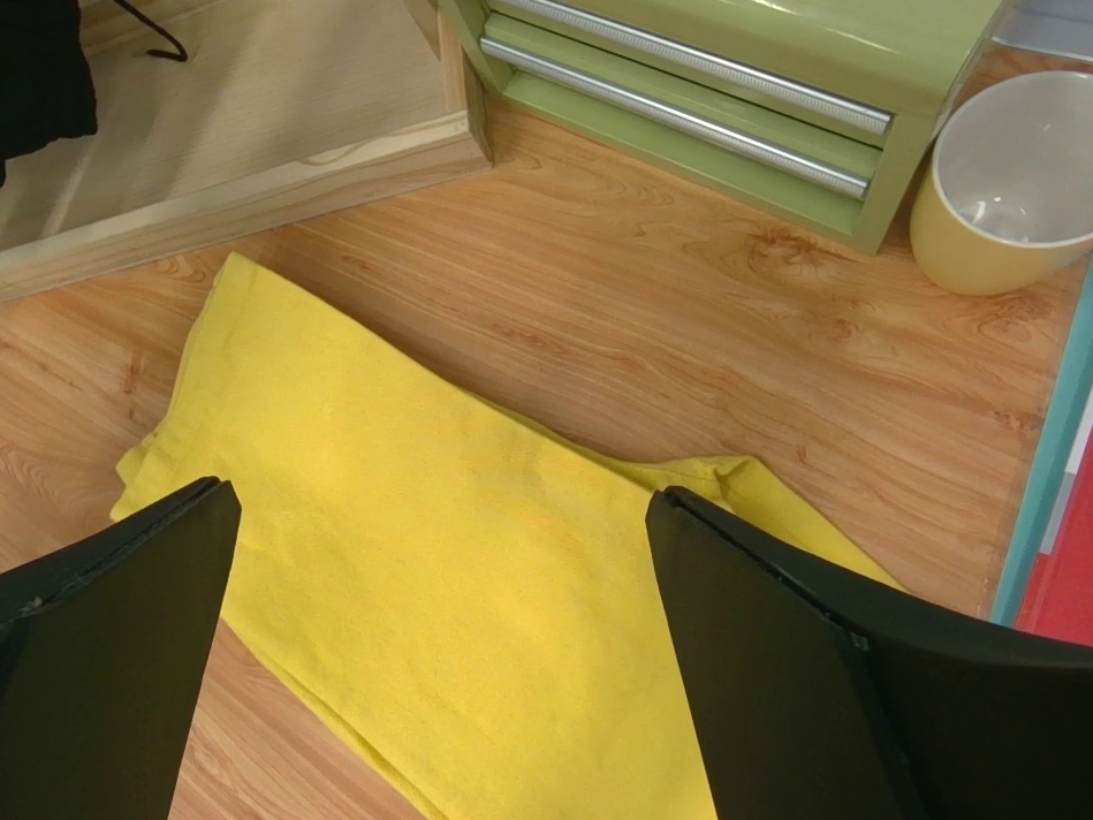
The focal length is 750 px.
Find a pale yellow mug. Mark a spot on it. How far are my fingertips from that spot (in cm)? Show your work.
Where the fingertips would meet: at (442, 497), depth ≈ 14.9 cm
Pale yellow mug: at (1041, 173), depth ≈ 35.0 cm
Forward = object depth - fingertip depth = 35.0 - 14.9 = 20.1 cm
Right of the fingertips ≈ 28.5 cm
Down from the fingertips ≈ -13.1 cm
Distance = √(forward² + right² + down²) = √(20.1² + 28.5² + (-13.1)²) = 37.3 cm
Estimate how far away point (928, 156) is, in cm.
36.4
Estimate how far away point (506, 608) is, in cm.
44.6
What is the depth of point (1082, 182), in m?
0.34
